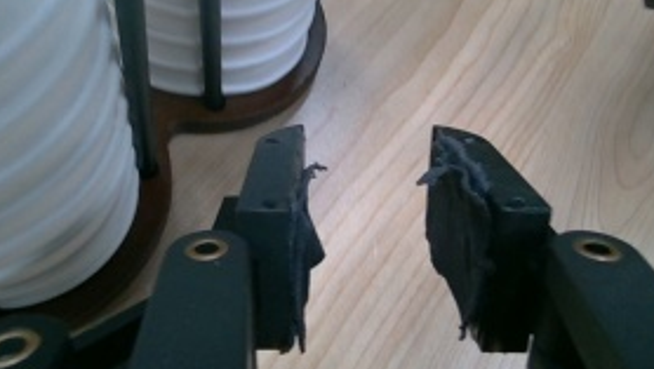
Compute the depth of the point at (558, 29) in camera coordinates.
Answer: 278 mm
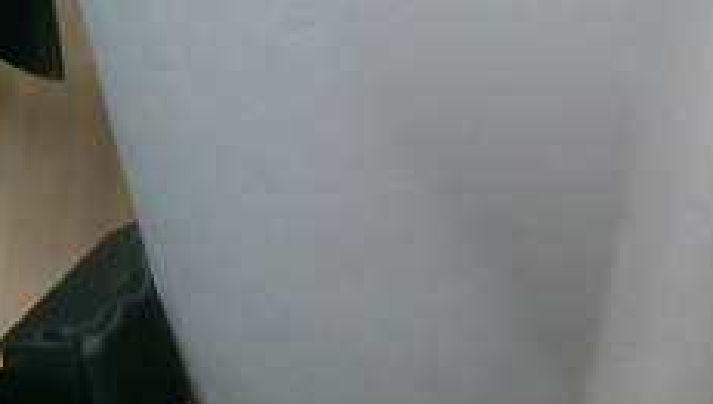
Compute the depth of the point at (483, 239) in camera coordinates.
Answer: 53 mm
